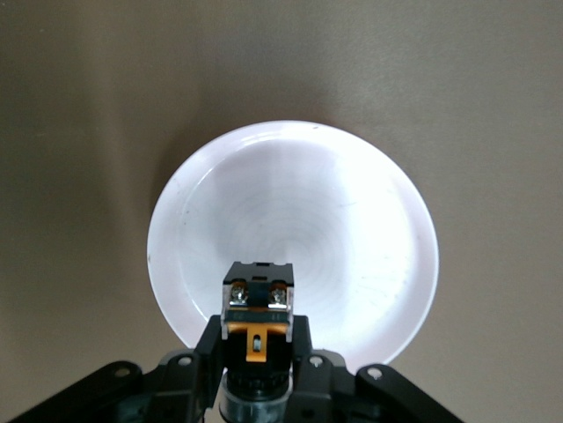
[request] How far off is the point near (x=256, y=304) from the white disc near (x=352, y=220)? Use centimetres.
[reply] About 10.5 cm
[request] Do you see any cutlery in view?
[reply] No, there isn't any.
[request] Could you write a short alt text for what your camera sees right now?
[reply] A robot gripper reaches over a round white plate on a plain brownish-grey surface.
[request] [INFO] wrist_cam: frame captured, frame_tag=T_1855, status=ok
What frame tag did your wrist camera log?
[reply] The logged frame tag is T_1855.
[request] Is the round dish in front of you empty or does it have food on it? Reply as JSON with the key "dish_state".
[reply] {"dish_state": "empty"}
